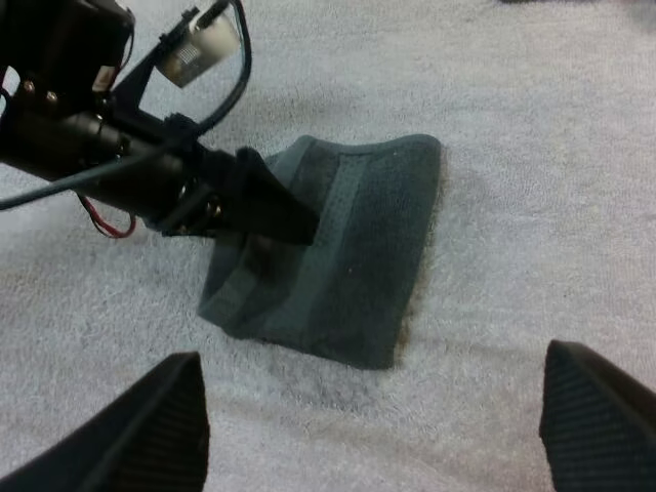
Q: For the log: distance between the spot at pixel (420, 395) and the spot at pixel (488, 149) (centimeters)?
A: approx. 17.7 cm
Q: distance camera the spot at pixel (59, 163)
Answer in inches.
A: approx. 12.5 in
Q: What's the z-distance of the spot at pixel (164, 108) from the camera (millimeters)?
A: approx. 538 mm
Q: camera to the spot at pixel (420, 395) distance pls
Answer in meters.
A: approx. 0.384 m
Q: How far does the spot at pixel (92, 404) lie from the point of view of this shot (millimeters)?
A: approx. 447 mm
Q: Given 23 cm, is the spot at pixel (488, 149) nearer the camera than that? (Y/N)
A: N
